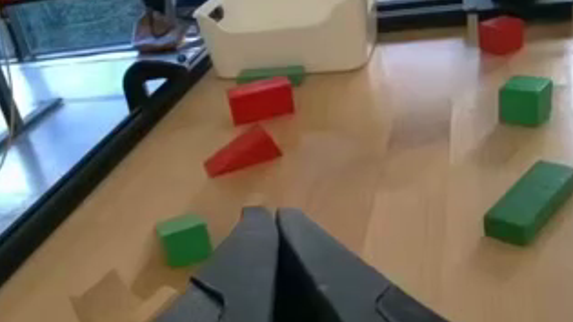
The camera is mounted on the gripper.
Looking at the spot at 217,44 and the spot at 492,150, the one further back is the spot at 217,44.
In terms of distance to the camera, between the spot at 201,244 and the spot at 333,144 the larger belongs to the spot at 333,144.
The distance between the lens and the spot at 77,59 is 419.5 centimeters.
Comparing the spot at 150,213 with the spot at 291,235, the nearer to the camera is the spot at 291,235.
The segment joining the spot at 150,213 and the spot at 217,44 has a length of 28.1 centimeters.
